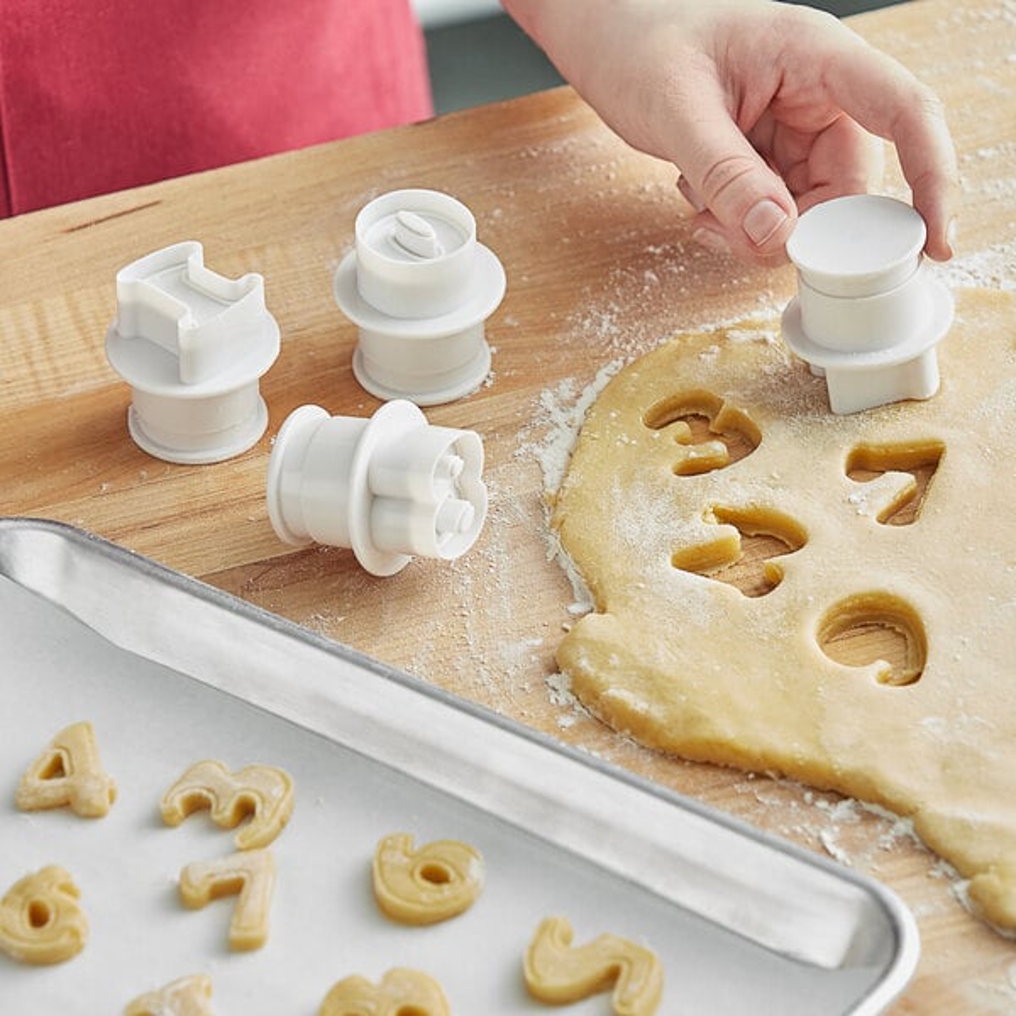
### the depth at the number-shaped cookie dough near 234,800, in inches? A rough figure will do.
~25in.

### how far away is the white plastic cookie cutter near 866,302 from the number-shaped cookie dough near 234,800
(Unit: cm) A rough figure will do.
~23cm.

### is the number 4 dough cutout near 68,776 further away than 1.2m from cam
Nope.

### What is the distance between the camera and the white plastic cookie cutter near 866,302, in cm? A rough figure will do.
~72cm.

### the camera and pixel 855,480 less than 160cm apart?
Yep.

